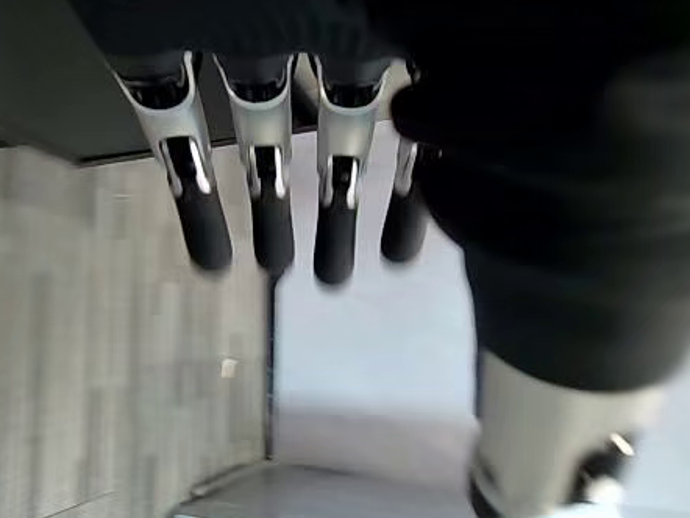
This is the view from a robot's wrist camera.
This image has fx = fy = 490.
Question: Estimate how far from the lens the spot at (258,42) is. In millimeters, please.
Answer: The depth is 67 millimeters.

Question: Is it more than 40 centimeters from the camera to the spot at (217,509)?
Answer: yes

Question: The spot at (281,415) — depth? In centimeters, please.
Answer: The depth is 149.9 centimeters.

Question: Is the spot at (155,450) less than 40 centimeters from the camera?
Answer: no

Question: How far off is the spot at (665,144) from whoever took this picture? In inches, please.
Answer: Depth: 2.0 inches.

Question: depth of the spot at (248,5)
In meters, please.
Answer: Estimated at 0.062 meters.

